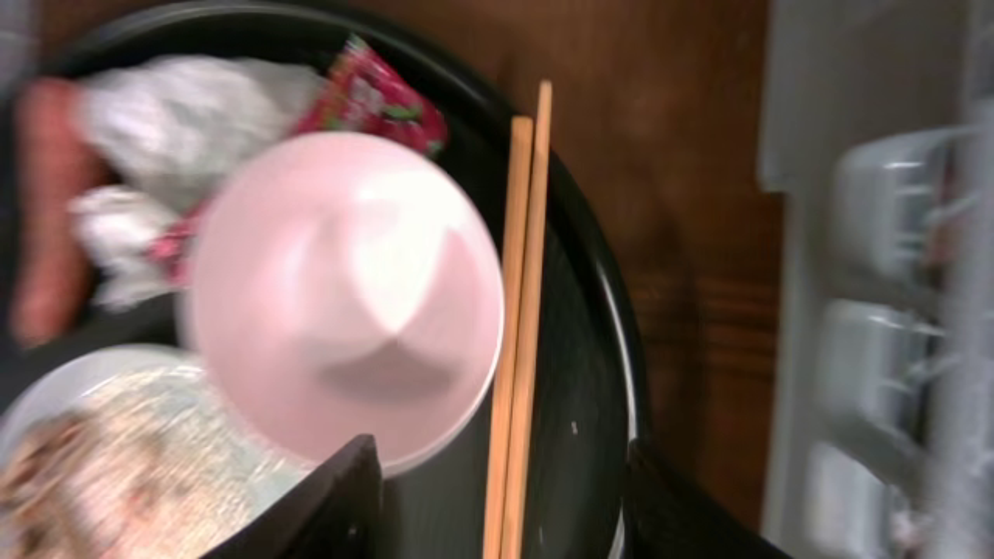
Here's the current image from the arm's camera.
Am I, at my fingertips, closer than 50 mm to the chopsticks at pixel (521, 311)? no
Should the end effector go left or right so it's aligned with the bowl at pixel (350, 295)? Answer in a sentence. The answer is left.
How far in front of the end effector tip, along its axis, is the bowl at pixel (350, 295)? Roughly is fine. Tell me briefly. Looks like 127 mm.
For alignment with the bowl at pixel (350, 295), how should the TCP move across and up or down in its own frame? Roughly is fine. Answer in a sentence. It's 64 mm left and 28 mm down.
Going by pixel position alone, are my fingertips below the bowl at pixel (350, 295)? Yes.
